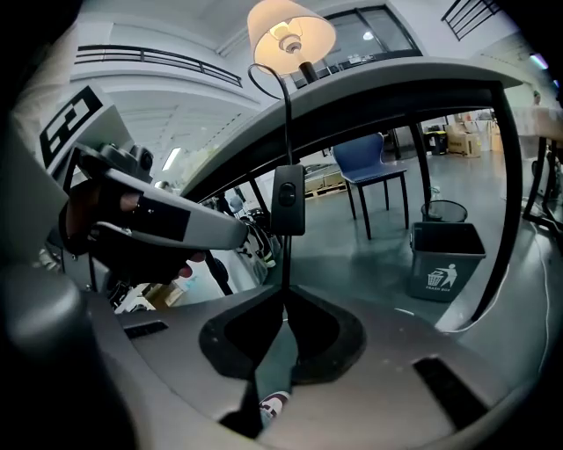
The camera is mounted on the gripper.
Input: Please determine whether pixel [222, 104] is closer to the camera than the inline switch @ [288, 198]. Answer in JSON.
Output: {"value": false}
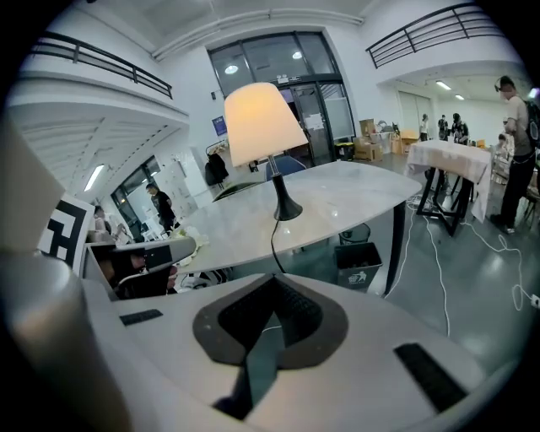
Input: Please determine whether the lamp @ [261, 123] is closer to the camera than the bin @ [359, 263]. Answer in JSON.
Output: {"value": true}
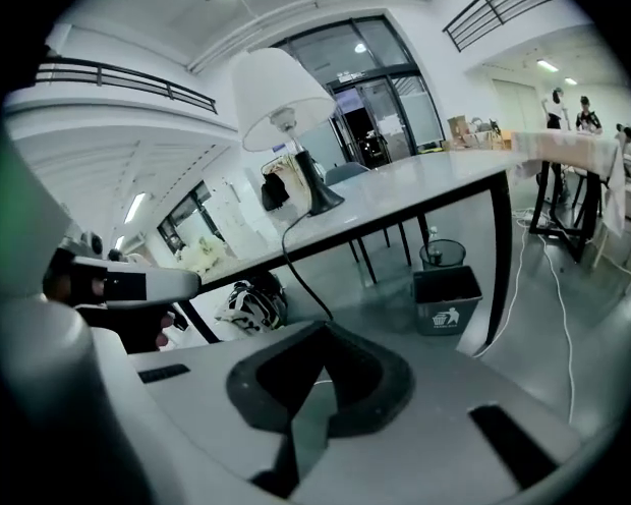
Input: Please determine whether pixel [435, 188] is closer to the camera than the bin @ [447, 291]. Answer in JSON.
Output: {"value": true}
